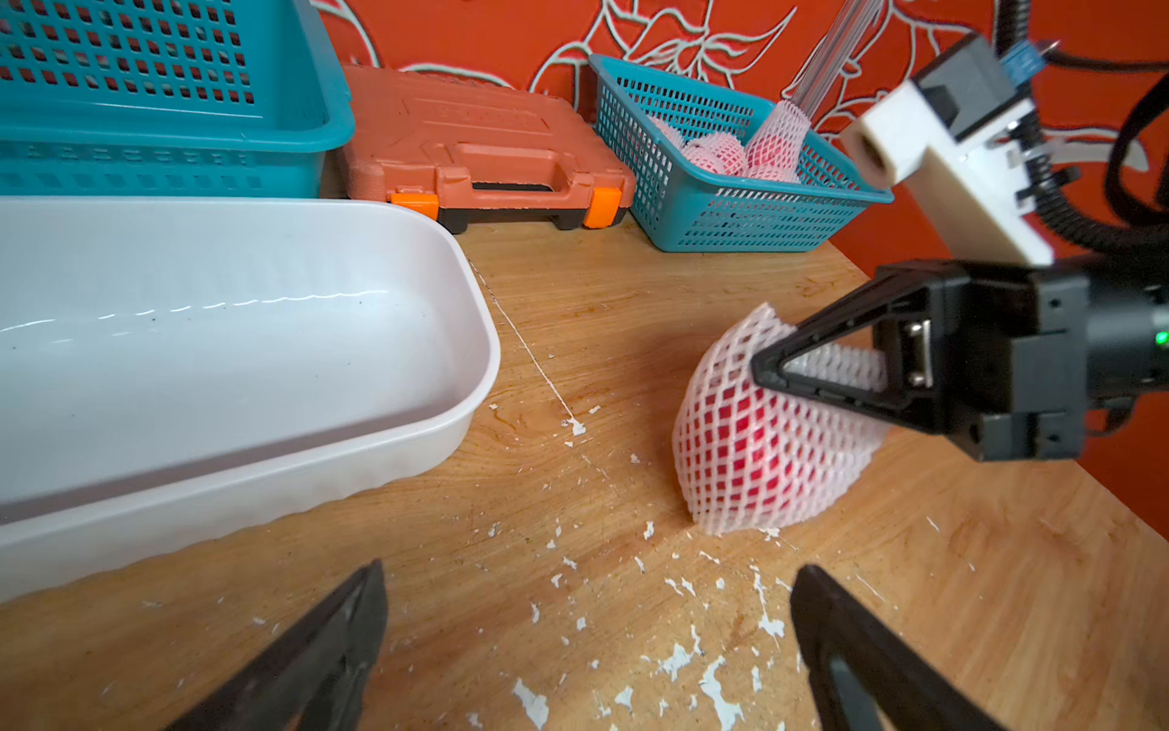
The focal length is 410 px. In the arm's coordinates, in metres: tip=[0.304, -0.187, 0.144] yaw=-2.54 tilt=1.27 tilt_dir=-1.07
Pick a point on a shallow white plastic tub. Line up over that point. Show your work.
Shallow white plastic tub: at (249, 356)
Spot straight below the gripper: (507, 683)
Error right in the picture ≈ -0.170 m
Error up in the picture ≈ 0.135 m
Picture right, in the arm's axes = (cos(yaw), sin(yaw)) = (cos(-2.54), sin(-2.54)) = (-0.824, -0.566)
Picture up, in the arm's axes = (-sin(yaw), cos(yaw)) = (0.566, -0.824)
Move = error right × picture right + error up × picture up = -0.170 × (-0.824, -0.566) + 0.135 × (0.566, -0.824) = (0.216, -0.015) m
Goal = tip + move = (0.304, -0.187) + (0.216, -0.015) = (0.520, -0.202) m
Distance to move = √(0.216² + (-0.015)²) = 0.217 m
Lined up before the move (within 0.02 m)? 0.217 ≥ 0.02, so no
